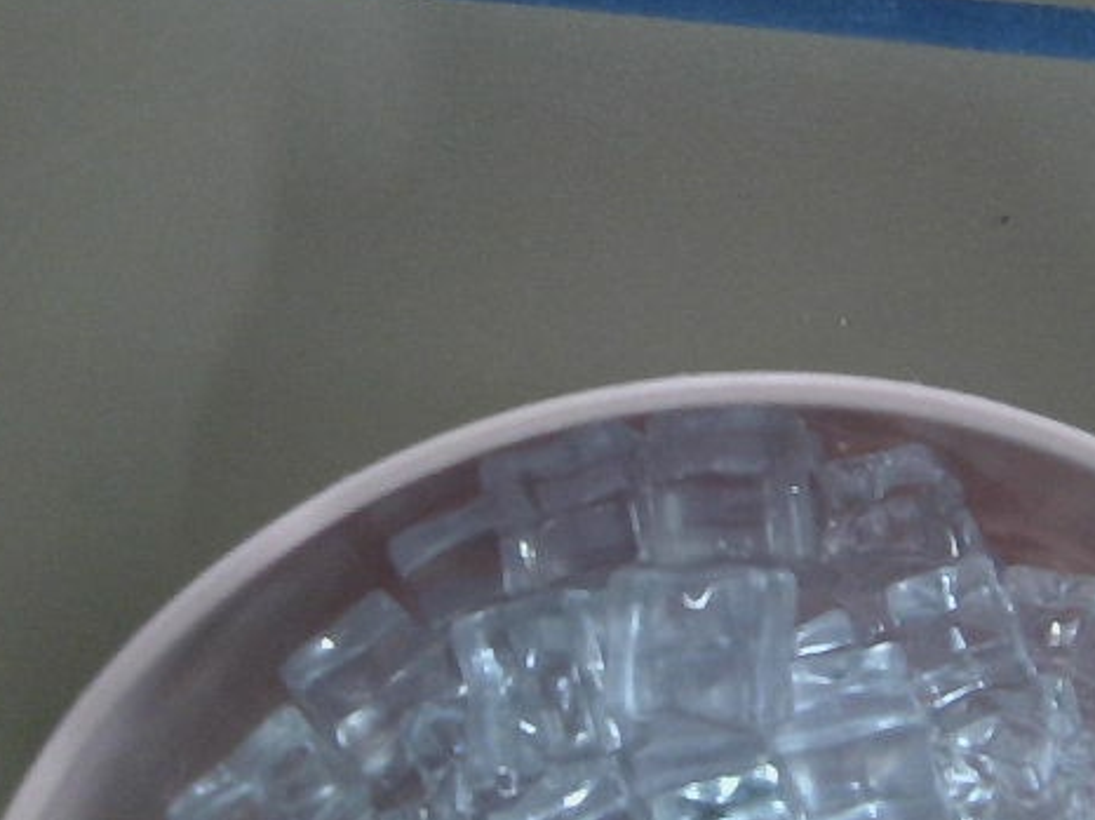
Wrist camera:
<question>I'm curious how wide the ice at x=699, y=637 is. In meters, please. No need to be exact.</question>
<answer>0.03 m, roughly.</answer>
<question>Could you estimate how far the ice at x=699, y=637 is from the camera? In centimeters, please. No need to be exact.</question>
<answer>About 16 cm.</answer>
